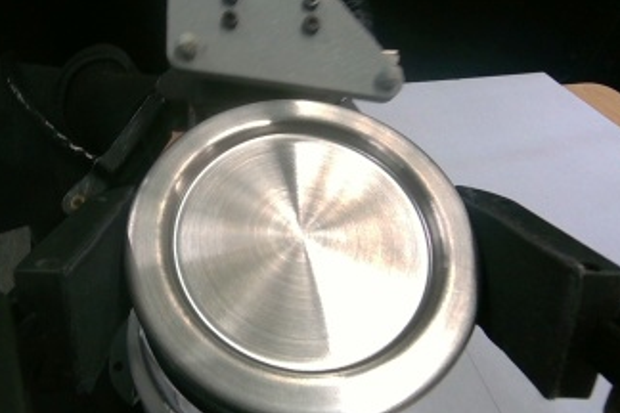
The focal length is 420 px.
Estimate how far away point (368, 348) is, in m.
0.073
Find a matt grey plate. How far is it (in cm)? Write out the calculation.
Pixel: (272, 23)
Opposite edges: (166, 5), (369, 33)
Size in the image = √((369 - 166)² + (33 - 5)²) = 205 px
True size ≈ 5.2 cm
Distance from the camera = focal length · true size / size in the image = 420 · 5.2 / 205 = 10.7 cm
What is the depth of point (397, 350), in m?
0.071
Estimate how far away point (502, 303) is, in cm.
8.0
